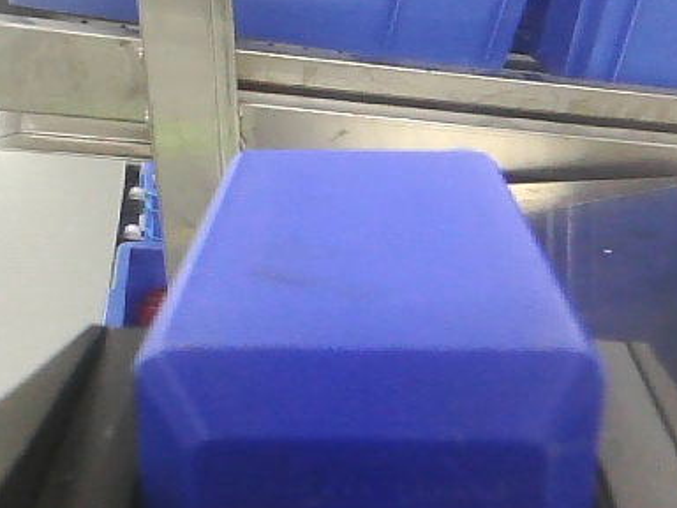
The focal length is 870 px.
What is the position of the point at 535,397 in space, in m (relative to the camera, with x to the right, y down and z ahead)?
(0.017, 0.012, 0.075)

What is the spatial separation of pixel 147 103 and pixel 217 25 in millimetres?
101

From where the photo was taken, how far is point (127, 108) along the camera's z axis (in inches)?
26.04

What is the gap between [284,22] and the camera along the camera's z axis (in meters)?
0.727

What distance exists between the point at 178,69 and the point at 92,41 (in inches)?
3.16

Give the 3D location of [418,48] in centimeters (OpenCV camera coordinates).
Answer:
(7.1, -18.3, 76.9)

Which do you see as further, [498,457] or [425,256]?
[425,256]

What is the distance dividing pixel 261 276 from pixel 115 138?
61.6 centimetres

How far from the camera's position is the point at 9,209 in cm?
214.1

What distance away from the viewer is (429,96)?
710 mm

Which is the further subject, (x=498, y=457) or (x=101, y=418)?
(x=101, y=418)

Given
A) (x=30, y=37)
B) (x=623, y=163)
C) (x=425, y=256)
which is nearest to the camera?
(x=425, y=256)

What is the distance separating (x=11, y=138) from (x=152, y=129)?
5.42 inches

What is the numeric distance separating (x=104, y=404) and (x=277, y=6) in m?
0.659

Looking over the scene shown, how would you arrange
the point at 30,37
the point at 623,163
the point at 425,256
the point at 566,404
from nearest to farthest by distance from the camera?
1. the point at 566,404
2. the point at 425,256
3. the point at 30,37
4. the point at 623,163

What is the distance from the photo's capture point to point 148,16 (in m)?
0.582

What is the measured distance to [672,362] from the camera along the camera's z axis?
499mm

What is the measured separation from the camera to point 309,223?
0.109 m

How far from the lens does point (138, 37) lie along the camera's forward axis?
0.641 m

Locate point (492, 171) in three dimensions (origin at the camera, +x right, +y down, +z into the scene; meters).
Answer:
(0.022, -0.012, 0.124)

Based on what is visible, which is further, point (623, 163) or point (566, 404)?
point (623, 163)

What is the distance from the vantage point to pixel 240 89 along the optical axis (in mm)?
678

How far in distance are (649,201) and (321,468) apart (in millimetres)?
654
